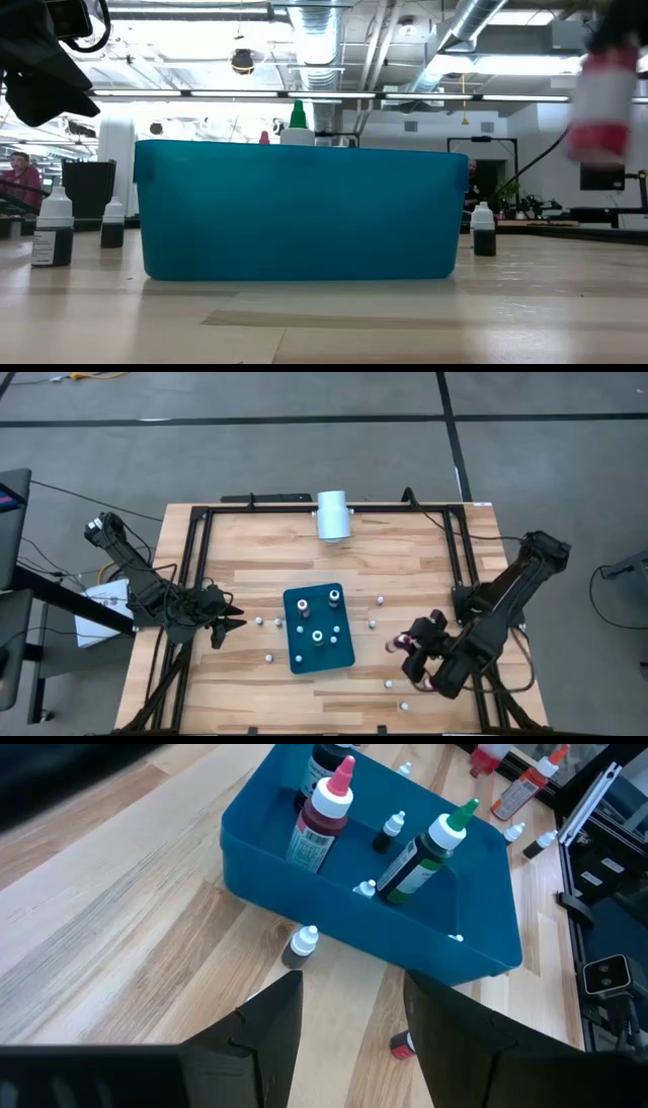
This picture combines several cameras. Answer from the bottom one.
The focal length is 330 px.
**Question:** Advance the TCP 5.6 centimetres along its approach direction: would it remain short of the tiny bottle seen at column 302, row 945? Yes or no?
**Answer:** yes

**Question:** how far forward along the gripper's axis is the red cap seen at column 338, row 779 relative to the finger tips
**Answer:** approx. 14.6 centimetres

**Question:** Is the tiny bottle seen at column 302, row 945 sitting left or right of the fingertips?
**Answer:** left

